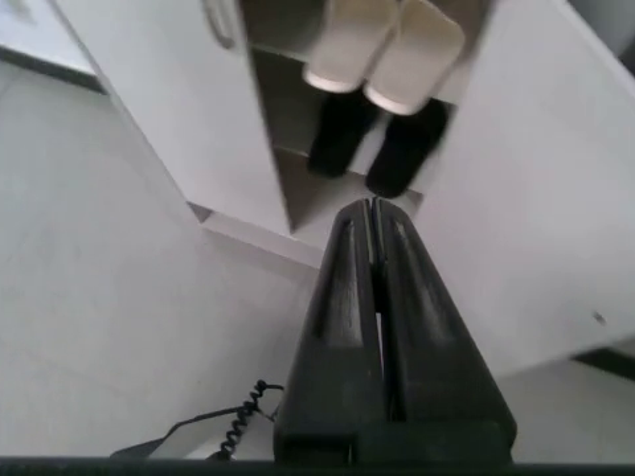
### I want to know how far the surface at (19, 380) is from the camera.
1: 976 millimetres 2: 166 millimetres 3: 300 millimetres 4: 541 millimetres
1: 976 millimetres

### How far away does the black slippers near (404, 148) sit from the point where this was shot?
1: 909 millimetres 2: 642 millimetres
2: 642 millimetres

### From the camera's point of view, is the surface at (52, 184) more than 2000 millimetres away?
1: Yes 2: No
2: No

